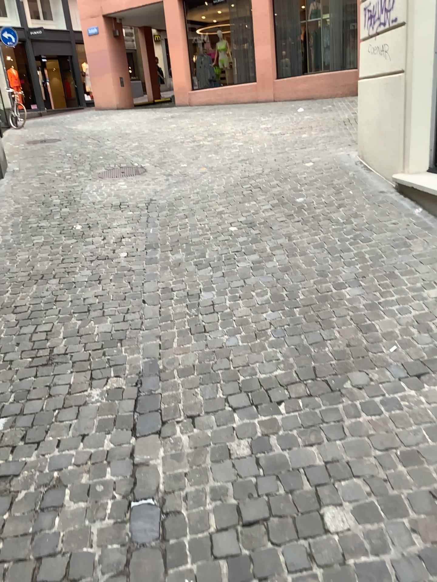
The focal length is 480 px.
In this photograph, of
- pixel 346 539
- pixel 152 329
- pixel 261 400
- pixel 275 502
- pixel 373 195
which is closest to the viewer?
pixel 346 539

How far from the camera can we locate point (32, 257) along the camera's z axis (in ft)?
14.3

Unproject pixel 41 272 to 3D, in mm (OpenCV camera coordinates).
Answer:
(-1466, -98, 4020)

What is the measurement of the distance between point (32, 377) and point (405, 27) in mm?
4105

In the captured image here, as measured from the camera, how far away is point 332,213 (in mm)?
4359

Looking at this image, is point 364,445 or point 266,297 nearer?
point 364,445

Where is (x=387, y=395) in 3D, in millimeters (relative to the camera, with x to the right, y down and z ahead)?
(768, 503, 2193)

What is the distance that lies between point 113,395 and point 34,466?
53 cm

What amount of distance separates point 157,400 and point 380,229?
2.41 m

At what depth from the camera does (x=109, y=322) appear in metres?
3.16

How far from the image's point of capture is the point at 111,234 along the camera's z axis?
477 centimetres

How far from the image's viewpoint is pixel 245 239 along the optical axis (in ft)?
13.5

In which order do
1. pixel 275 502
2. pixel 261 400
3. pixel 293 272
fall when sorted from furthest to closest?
pixel 293 272, pixel 261 400, pixel 275 502

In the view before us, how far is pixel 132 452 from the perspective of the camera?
2.08 m

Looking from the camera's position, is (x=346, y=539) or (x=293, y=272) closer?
(x=346, y=539)

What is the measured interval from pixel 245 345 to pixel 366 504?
1.16 m

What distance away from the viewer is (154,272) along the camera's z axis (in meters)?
3.78

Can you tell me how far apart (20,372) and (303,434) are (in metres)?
1.61

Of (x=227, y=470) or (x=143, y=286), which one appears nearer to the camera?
(x=227, y=470)

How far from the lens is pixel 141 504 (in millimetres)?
1826

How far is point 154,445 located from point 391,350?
4.22 feet

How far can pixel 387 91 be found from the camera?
4559mm

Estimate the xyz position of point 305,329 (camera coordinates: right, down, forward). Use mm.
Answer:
(503, 259, 2781)
